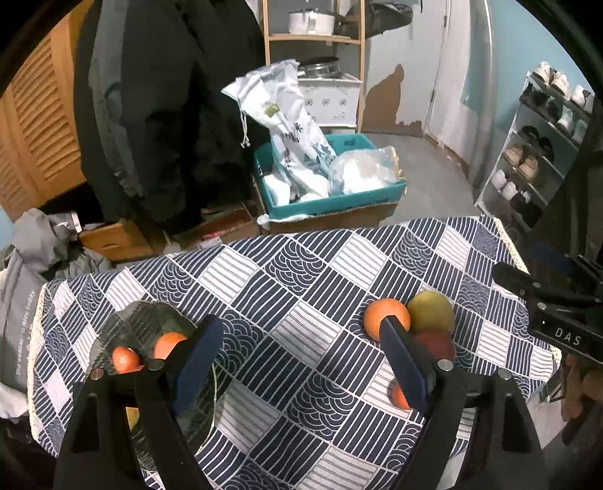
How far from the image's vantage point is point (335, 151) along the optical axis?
25.97 inches

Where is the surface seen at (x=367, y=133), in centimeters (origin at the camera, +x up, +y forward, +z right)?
(90.0, 150.3, 50.4)

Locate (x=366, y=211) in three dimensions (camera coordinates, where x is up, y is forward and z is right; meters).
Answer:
(0.106, 0.553, 0.166)

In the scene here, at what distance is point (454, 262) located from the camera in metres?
0.372

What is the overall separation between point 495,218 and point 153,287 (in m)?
0.740

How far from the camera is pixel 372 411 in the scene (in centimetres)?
23.6

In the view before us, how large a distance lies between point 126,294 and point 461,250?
63.8 cm

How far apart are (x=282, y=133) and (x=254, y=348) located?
1.351ft

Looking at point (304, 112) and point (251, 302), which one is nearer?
point (251, 302)

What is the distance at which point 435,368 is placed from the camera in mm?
68

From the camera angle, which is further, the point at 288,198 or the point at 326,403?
the point at 288,198

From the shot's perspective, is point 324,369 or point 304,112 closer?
point 324,369

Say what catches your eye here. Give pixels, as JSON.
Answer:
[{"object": "glass bowl", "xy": [143, 320]}, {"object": "wooden shelf", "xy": [312, 38]}, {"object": "shoe rack", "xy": [543, 150]}]

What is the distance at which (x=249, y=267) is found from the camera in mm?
339

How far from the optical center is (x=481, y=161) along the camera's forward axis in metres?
1.039

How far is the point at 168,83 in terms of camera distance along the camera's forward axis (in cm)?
30.5

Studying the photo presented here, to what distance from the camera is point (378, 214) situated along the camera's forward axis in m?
0.581

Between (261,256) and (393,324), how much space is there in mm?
277
